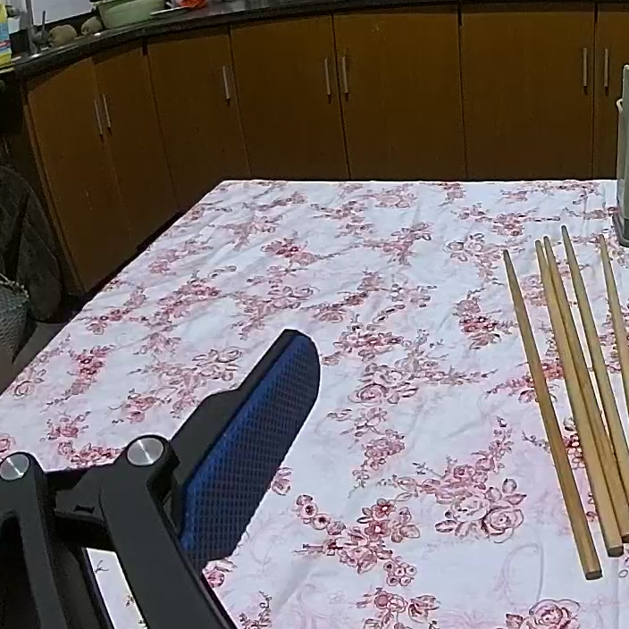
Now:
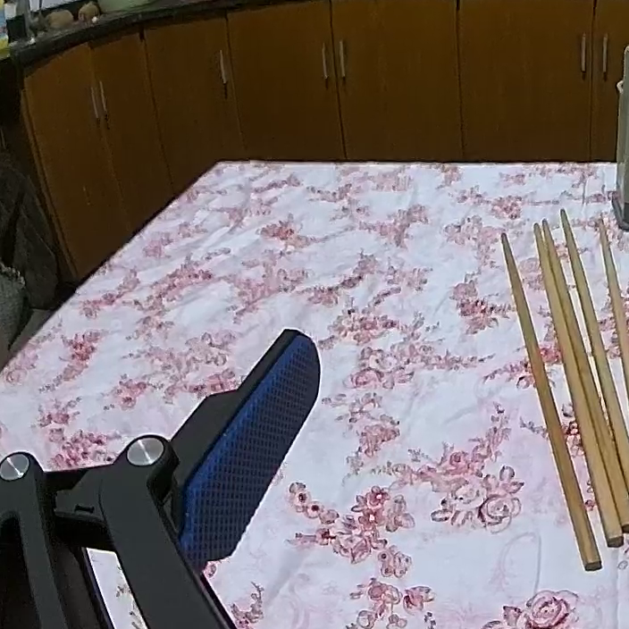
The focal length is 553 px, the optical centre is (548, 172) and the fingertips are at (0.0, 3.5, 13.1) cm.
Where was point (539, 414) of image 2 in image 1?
[541, 428]
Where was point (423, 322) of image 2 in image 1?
[426, 339]
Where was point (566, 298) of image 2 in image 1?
[567, 314]
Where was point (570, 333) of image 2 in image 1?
[571, 348]
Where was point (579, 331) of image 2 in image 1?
[580, 346]
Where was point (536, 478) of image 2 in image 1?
[538, 490]
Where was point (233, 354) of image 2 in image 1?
[240, 369]
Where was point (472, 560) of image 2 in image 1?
[475, 569]
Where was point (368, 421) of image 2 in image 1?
[374, 435]
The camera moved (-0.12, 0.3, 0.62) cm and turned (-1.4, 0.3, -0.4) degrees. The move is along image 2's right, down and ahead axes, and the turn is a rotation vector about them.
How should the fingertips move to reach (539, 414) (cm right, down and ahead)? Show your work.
Match in image 1: (541, 428)
Lens distortion: too large to triangulate
Estimated depth ≈ 25.3 cm
Right of the camera ≈ -0.4 cm
Down from the camera ≈ 11.9 cm
From the fingertips = (right, down, depth) - fingertips = (-0.4, 11.9, 25.3) - (0.0, 3.5, 13.1) = (-0.4, 8.4, 12.2) cm
Between the fingers? no
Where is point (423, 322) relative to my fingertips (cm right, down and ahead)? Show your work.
Match in image 1: (426, 339)
Lens distortion: small
Without the rotation = (426, 339) rotated by (1.4, -0.3, 0.4) degrees = (423, 324)
Parallax in y = 324 - 322 = 2 px, too small to triangulate
Estimated depth ≈ 31.8 cm
Right of the camera ≈ -7.5 cm
Down from the camera ≈ 9.0 cm
From the fingertips = (right, down, depth) - fingertips = (-7.5, 9.0, 31.8) - (0.0, 3.5, 13.1) = (-7.5, 5.5, 18.7) cm
Between the fingers? no
